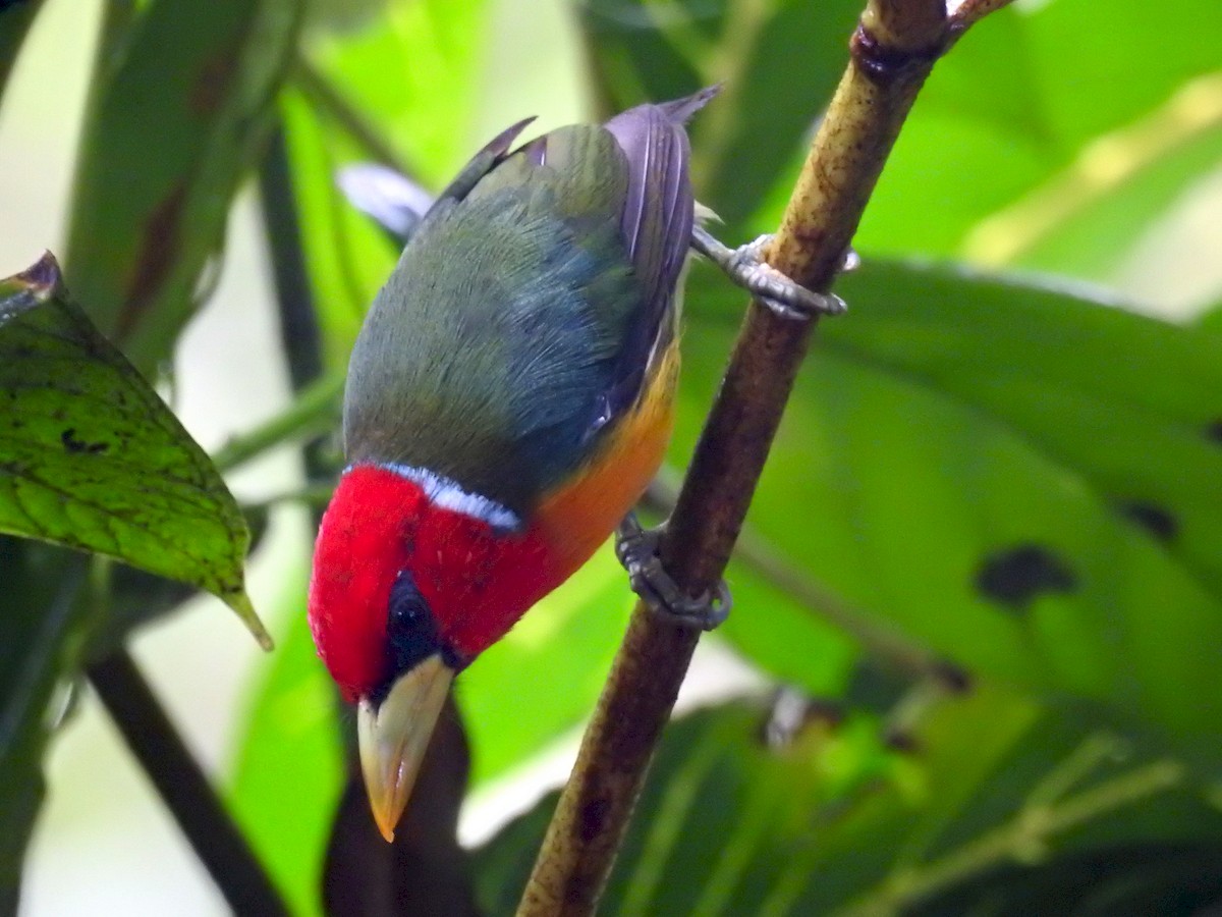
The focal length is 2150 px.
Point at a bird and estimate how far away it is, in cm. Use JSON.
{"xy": [503, 411], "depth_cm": 29.6}
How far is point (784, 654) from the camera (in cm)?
38.6
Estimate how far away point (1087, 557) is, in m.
0.335
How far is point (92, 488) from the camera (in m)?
0.226
